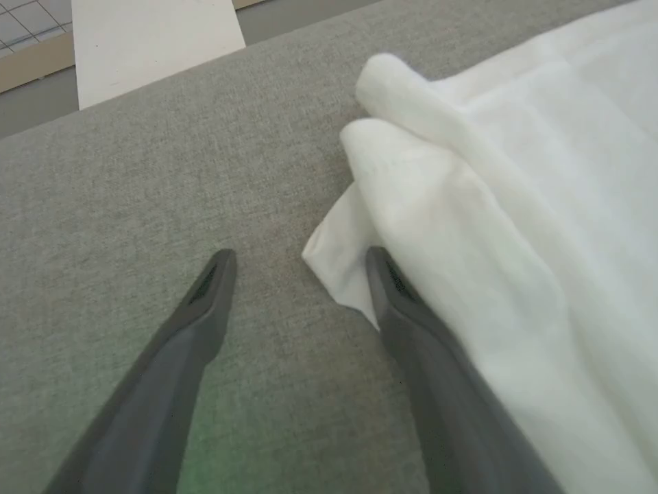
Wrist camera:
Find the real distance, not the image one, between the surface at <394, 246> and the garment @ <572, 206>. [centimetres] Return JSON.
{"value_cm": 4.9}
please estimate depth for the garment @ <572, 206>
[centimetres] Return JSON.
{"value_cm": 9.2}
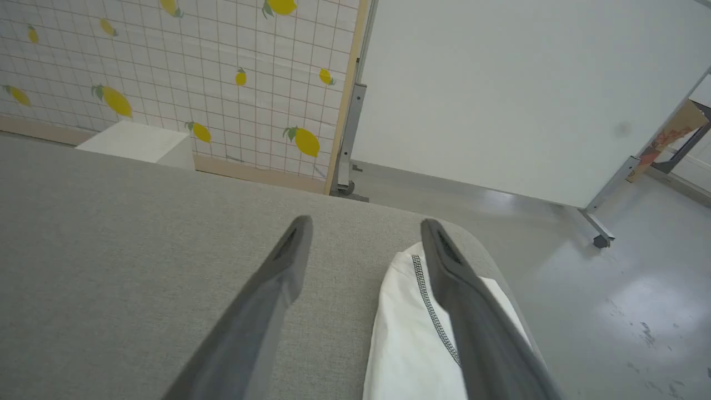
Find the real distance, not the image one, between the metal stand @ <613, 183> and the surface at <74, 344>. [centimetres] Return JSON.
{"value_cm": 155.1}
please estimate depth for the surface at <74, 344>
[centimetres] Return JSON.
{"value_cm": 19.8}
